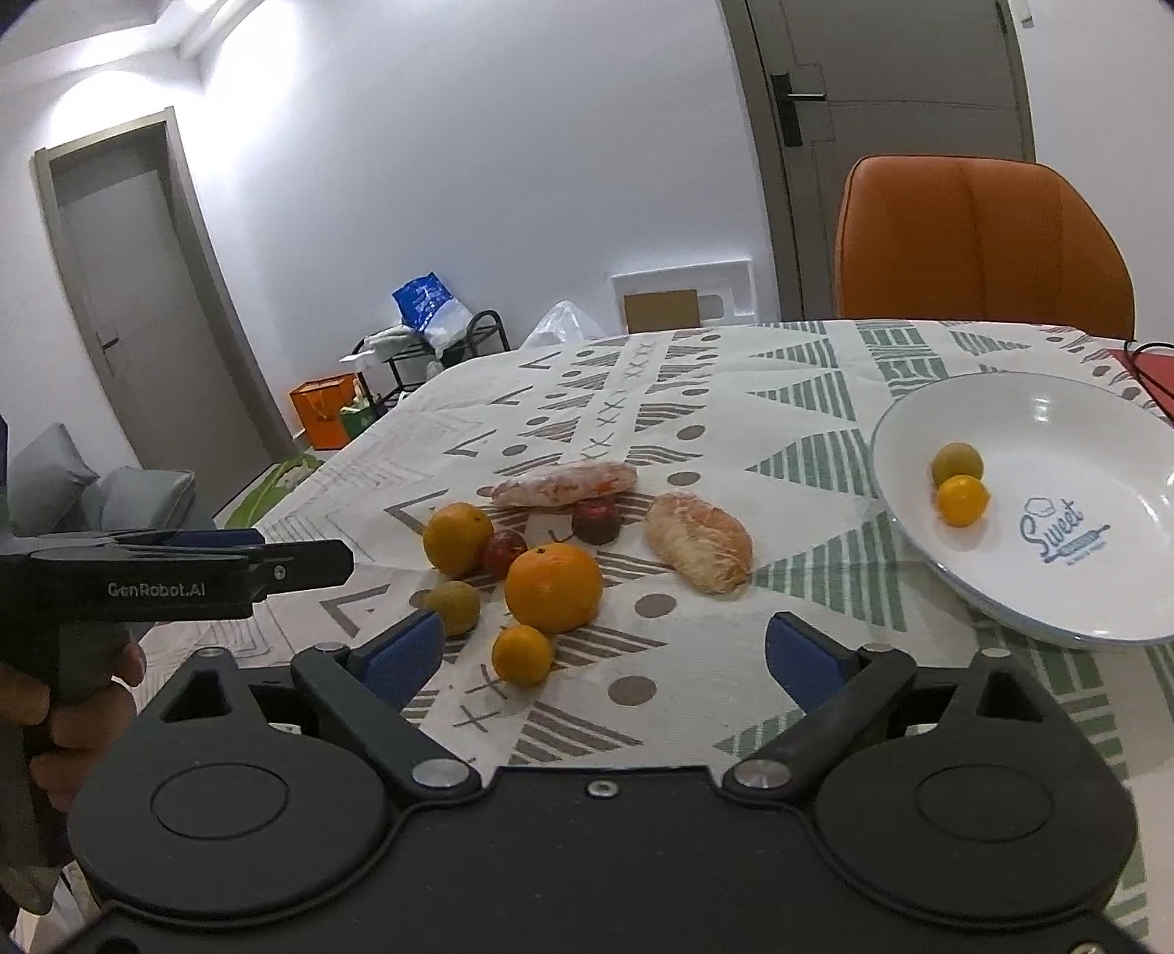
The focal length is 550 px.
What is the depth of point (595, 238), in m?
1.671
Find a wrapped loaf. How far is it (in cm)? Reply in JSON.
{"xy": [563, 483], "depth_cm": 28.4}
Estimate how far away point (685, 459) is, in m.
0.327
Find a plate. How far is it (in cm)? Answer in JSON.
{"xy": [1043, 441], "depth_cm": 23.5}
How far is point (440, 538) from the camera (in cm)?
27.6
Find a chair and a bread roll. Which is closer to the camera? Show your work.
Chair: at (976, 243), depth ≈ 57.5 cm
Bread roll: at (699, 541), depth ≈ 24.9 cm
Depths: 24.9 < 57.5
Answer: bread roll
